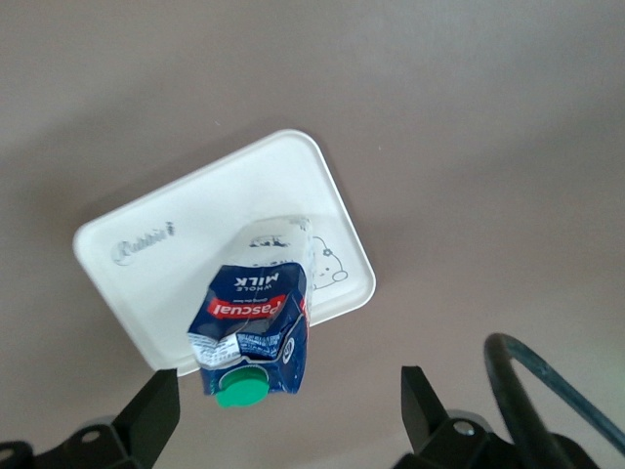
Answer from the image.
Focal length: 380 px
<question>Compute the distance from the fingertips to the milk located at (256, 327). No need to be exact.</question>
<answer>0.09 metres</answer>
